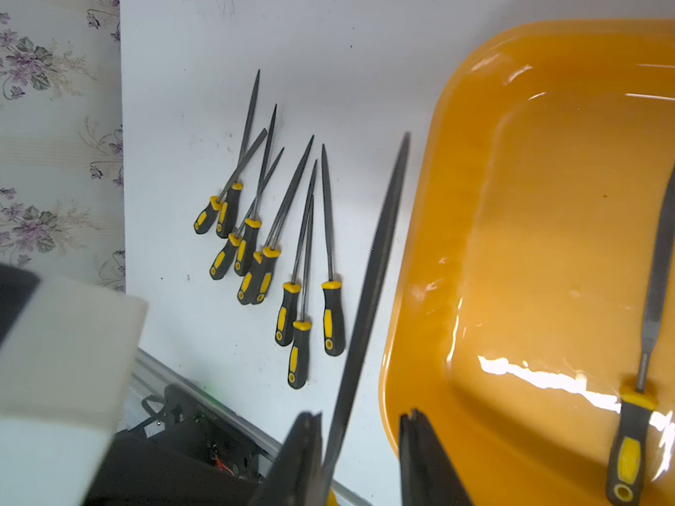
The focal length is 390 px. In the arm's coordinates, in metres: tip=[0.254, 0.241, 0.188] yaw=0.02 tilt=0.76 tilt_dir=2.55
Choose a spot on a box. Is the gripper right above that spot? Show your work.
Box: at (557, 251)
Spot straight below the gripper: (537, 287)
Error right in the picture ≈ 0.010 m
Error up in the picture ≈ 0.022 m
Picture right, in the arm's axes = (cos(yaw), sin(yaw)) = (cos(0.02), sin(0.02)) = (1.000, 0.020)
Picture up, in the arm's axes = (-sin(yaw), cos(yaw)) = (-0.020, 1.000)
Move = error right * picture right + error up * picture up = 0.010 * (1.000, 0.020) + 0.022 * (-0.020, 1.000) = (0.010, 0.022) m
Target = tip + move = (0.254, 0.241) + (0.010, 0.022) = (0.264, 0.263) m
Distance to move = sqrt(0.010^2 + 0.022^2) = 0.024 m
Lined up (within 0.02 m)? 0.024 >= 0.02, so no
